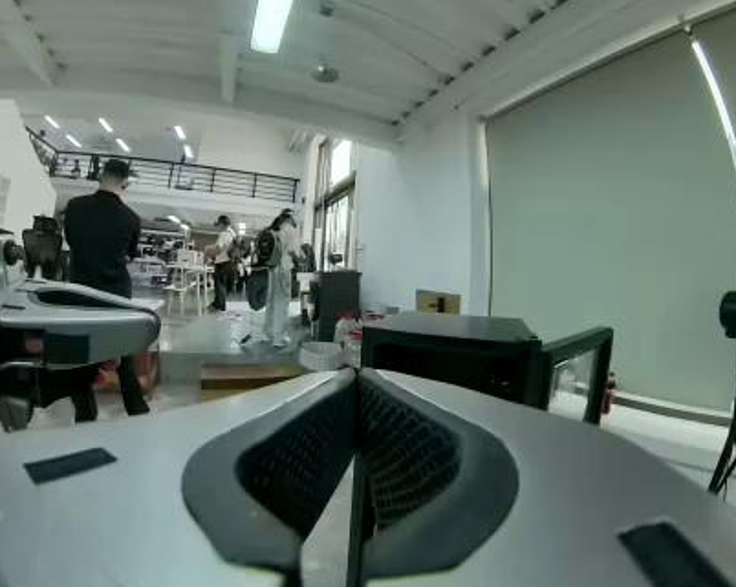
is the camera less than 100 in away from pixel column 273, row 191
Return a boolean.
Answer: false
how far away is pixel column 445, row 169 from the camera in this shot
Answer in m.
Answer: 2.252
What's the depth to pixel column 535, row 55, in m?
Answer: 1.300
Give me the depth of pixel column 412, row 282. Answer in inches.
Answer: 108.3
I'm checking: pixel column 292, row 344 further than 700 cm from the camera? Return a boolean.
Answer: false
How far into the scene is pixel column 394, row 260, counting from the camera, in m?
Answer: 3.061
